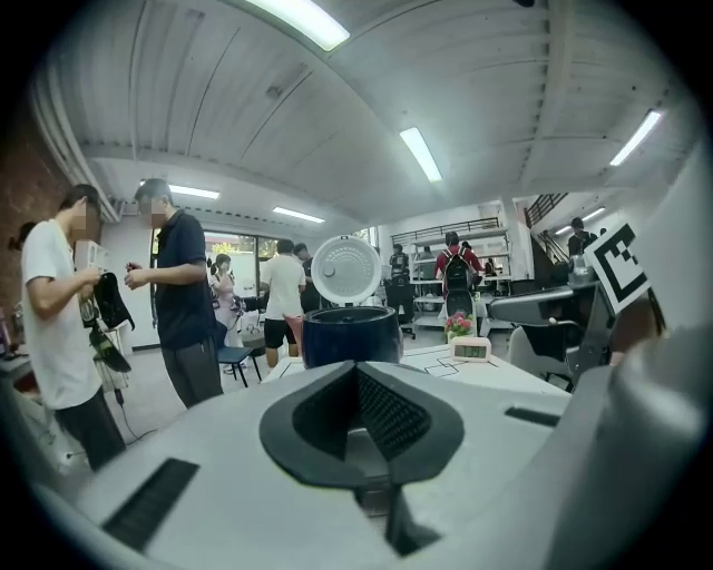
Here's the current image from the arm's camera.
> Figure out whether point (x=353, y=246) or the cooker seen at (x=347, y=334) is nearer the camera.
the cooker seen at (x=347, y=334)
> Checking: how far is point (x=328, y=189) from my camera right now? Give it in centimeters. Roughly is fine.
roughly 285cm
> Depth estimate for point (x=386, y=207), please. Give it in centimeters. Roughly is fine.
roughly 374cm
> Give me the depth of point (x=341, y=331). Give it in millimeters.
roughly 365mm
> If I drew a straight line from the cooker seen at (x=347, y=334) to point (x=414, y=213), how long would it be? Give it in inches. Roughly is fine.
roughly 171in
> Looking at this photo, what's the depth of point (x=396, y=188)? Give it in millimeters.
roughly 2903mm
